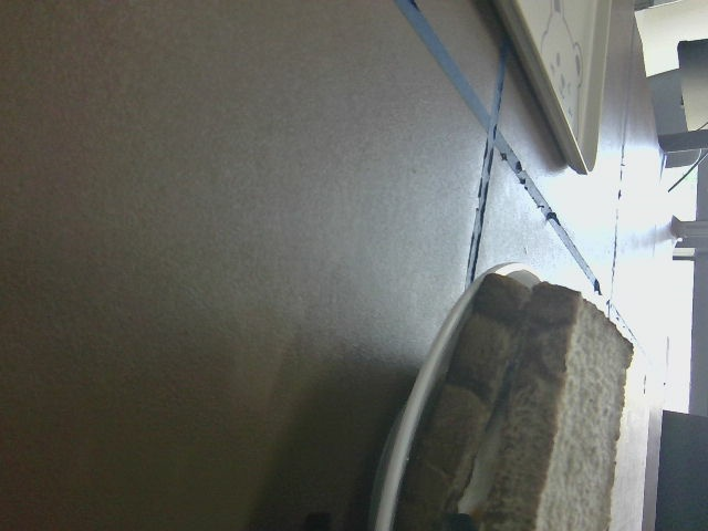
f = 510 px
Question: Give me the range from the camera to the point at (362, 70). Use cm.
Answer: 17.6

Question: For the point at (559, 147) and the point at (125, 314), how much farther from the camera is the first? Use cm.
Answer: 27.6

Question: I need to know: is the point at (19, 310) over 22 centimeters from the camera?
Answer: Nope

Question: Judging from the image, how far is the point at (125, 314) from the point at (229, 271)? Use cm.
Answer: 2.9

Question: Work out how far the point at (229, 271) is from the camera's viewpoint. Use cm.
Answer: 13.1

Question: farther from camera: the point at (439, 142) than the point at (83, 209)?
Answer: Yep

